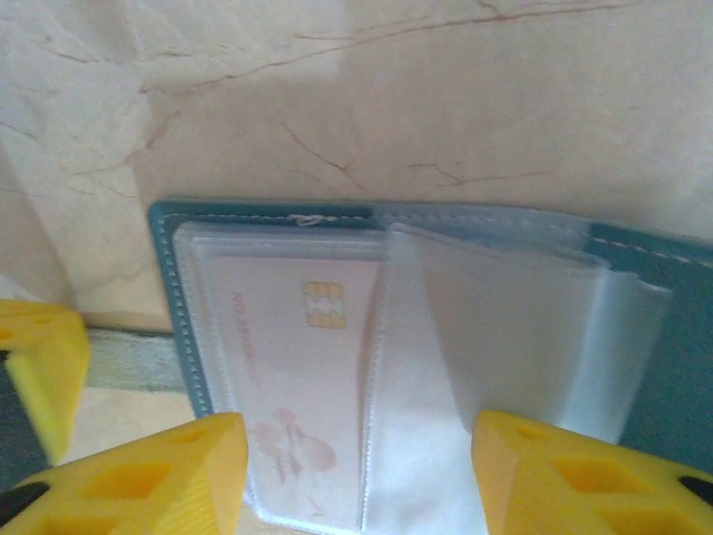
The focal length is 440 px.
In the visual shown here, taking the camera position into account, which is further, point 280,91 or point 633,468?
point 280,91

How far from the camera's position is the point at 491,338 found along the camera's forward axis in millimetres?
94

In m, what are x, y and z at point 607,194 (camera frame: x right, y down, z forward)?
(0.048, -0.014, 0.081)

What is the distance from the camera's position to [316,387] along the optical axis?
0.11 m

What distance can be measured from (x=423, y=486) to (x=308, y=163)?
86mm

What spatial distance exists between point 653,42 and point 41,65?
12.7cm

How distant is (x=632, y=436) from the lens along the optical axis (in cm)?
9.5

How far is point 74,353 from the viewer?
0.12 m

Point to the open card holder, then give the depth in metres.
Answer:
(657,368), 0.090 metres

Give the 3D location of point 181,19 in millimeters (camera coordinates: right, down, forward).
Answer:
(-35, -51, 89)

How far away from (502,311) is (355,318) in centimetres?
3.2

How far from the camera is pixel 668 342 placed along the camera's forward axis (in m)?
0.09

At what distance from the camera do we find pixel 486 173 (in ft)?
0.28

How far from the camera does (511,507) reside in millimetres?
71

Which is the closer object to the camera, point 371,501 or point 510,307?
point 510,307

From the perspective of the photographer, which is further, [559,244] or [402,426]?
[402,426]

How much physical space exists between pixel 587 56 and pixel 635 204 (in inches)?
1.11

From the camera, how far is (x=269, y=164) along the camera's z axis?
0.321 feet
